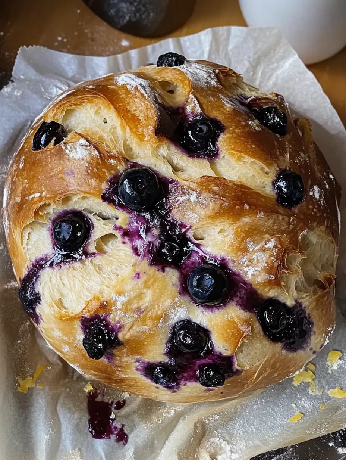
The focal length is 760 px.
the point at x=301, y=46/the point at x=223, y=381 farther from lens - the point at x=301, y=46
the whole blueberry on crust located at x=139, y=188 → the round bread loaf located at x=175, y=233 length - 2.8cm
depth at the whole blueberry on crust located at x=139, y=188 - 35.2cm
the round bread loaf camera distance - 36.2cm
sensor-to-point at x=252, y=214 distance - 36.1cm
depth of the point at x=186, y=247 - 36.3cm
